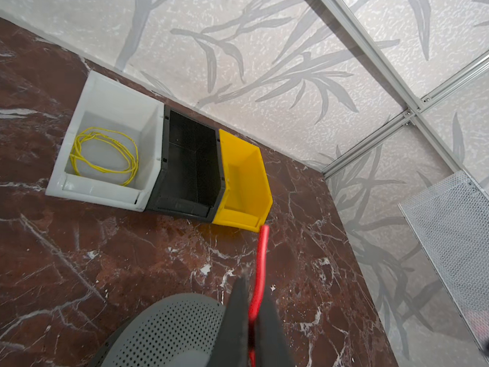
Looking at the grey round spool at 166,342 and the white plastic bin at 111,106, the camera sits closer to the grey round spool.
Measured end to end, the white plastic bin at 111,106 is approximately 19 centimetres.
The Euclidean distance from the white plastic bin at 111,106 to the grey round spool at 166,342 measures 35 centimetres.
